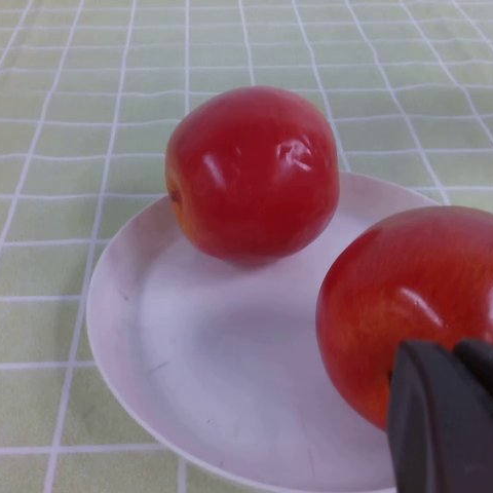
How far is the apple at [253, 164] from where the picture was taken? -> I'd say 24.5 cm.
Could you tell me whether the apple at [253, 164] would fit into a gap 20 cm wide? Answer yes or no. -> Yes
